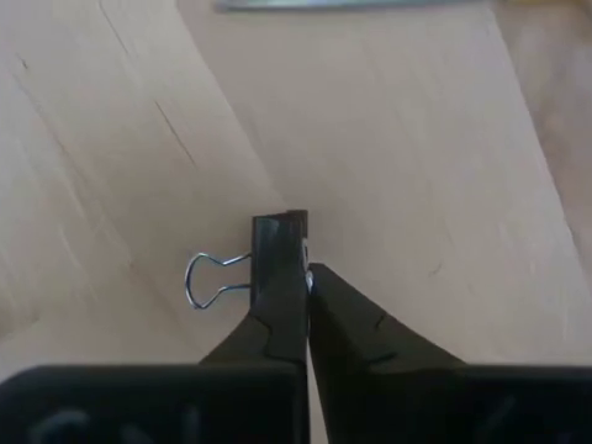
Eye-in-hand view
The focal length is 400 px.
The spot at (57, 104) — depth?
about 4.0 inches
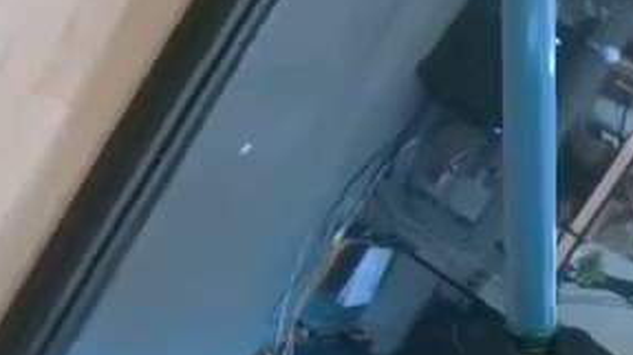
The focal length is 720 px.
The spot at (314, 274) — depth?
about 119.1 inches
